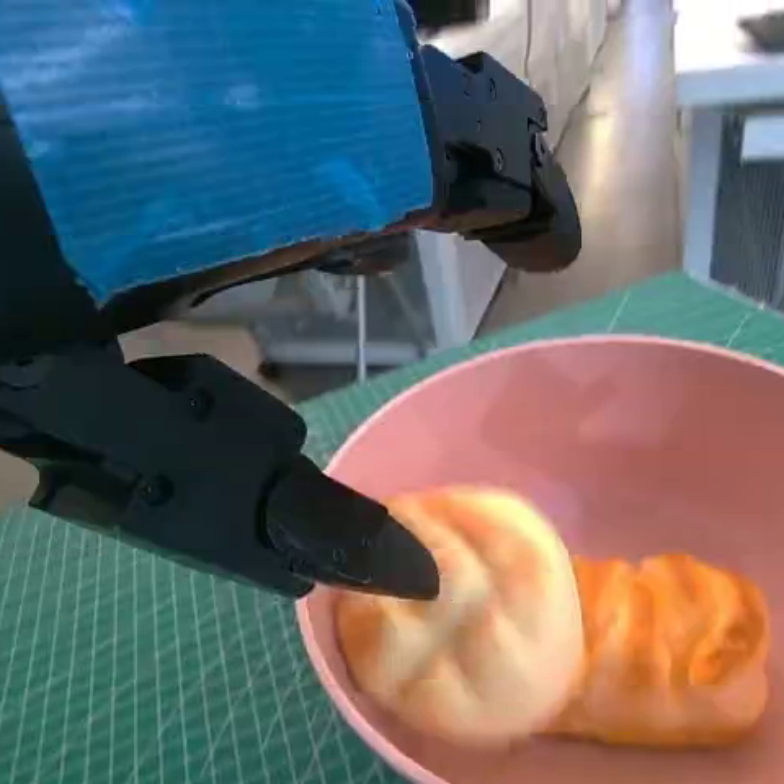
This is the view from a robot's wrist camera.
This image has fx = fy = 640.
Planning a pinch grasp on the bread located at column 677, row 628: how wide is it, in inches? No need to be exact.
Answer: 2 in
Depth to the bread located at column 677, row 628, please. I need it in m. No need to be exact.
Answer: 0.19 m
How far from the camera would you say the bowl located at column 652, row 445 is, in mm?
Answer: 279 mm
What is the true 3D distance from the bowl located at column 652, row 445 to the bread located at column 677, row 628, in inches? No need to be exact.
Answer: 4 in
